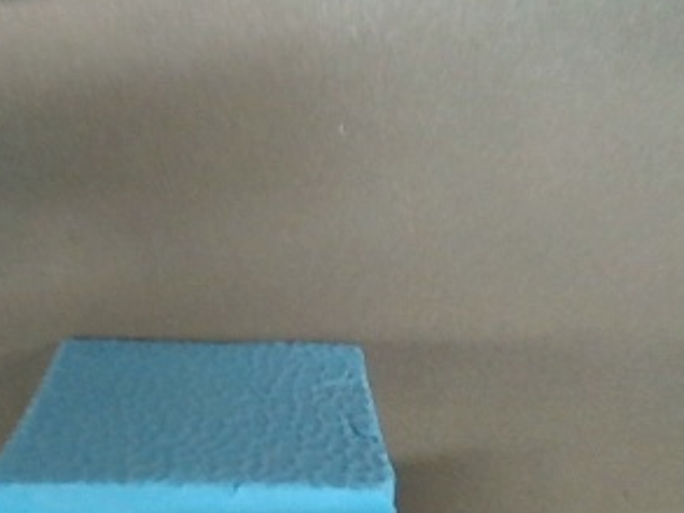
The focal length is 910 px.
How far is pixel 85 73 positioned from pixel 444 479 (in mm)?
109

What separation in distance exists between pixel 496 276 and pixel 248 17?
0.07 meters

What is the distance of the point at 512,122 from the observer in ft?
0.57

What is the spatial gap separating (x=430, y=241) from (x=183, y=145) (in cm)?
5.1

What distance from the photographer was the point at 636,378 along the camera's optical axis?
18.8 centimetres

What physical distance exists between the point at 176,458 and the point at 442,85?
0.08m

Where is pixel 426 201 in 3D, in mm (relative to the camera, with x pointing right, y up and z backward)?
(15, 10, -175)

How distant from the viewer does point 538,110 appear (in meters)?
0.17

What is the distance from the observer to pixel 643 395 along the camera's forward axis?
18.9 centimetres

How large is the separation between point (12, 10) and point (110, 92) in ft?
0.07

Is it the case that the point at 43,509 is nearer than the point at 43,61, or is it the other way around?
the point at 43,509

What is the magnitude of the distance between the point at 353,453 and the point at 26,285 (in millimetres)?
79

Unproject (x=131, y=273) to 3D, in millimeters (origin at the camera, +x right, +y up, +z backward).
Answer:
(-41, -3, -174)

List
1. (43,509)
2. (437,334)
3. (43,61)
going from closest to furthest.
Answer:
(43,509) → (43,61) → (437,334)

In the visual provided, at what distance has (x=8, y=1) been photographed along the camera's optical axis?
15.9 centimetres

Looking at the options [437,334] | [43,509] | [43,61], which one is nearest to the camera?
[43,509]

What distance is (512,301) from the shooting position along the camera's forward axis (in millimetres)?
182

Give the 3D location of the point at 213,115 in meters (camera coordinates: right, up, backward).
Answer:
(-0.024, 0.026, -0.167)

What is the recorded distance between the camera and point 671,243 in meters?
0.18

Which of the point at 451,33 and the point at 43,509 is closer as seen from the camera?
the point at 43,509

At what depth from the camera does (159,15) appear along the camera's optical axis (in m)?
0.16

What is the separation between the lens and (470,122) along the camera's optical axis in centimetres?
17.2

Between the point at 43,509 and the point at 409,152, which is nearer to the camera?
the point at 43,509
